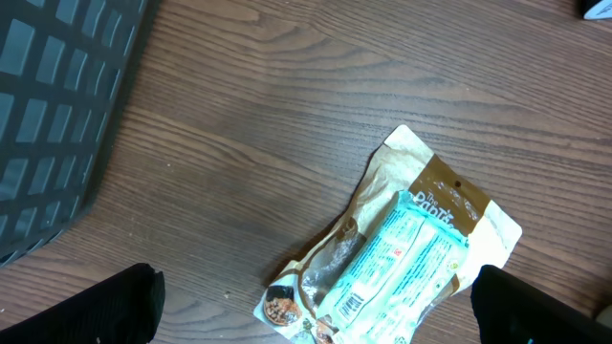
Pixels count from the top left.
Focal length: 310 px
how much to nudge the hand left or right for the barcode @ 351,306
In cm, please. Probably 3.7 centimetres right.
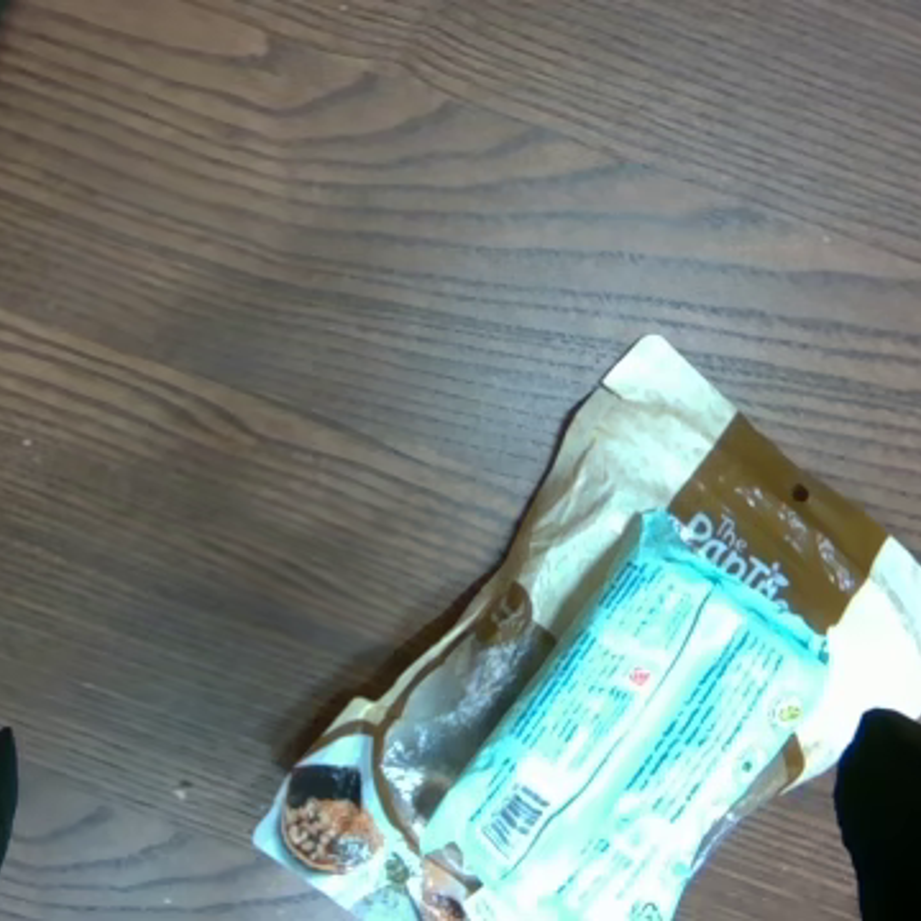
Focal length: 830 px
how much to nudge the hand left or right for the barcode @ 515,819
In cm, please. Probably 3.7 centimetres right.
